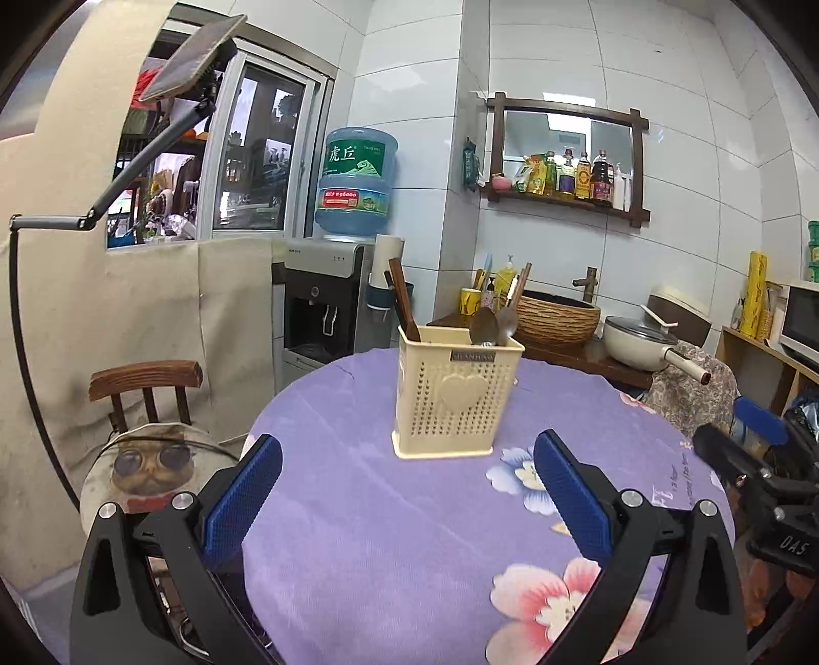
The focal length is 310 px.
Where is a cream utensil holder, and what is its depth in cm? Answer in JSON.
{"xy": [453, 384], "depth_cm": 34.8}
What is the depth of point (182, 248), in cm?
70.2
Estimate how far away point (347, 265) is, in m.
0.916
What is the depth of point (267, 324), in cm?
106.8
